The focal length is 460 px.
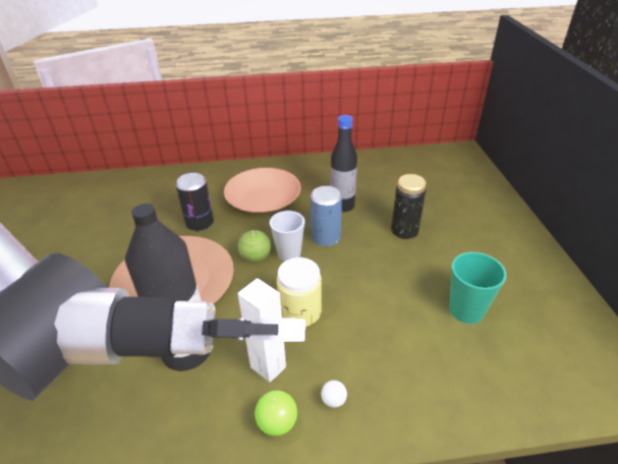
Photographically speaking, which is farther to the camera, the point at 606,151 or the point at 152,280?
the point at 606,151

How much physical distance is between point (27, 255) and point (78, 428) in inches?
15.45

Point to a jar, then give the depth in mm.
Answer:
(408, 206), 974 mm

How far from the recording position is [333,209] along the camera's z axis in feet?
3.15

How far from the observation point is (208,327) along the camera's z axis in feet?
1.29

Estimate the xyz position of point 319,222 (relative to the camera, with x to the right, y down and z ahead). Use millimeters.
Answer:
(22, -21, 983)

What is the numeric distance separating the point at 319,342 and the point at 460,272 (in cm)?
29.3

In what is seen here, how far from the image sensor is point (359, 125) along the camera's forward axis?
51.07 inches

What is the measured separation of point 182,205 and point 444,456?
710mm

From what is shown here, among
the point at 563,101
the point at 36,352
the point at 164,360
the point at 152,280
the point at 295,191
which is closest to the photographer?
the point at 36,352

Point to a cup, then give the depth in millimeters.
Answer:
(287, 240), 945 millimeters

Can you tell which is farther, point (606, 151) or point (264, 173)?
point (264, 173)

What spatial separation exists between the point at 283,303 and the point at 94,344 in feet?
1.49

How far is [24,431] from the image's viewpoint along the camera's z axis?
28.23 inches

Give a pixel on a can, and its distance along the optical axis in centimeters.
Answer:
(326, 216), 96.8 centimeters

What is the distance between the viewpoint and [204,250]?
3.311 ft

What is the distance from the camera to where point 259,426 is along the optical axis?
714 millimetres

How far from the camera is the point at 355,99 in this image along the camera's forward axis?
124.5 centimetres

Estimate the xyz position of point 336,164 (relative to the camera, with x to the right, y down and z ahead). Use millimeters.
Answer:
(62, -152, 1041)

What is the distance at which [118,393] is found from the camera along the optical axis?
0.76 metres
